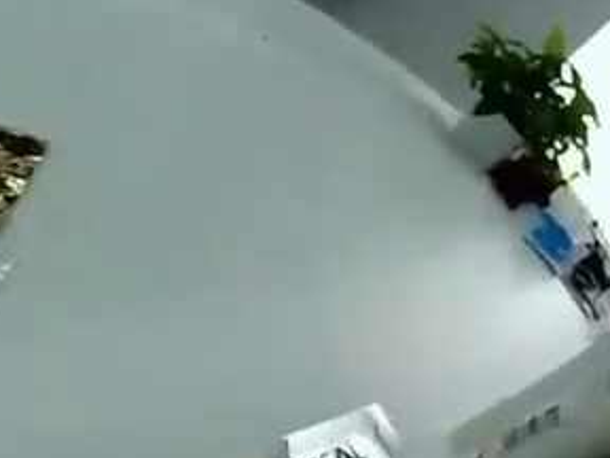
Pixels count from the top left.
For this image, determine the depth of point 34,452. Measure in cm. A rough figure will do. Approx. 9 cm
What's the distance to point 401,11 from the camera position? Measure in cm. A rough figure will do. Approx. 257 cm
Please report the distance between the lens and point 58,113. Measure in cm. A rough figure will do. Approx. 19 cm
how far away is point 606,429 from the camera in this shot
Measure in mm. Approx. 122 mm
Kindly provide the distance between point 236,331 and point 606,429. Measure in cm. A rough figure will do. Approx. 15 cm
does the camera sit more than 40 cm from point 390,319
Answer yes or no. No
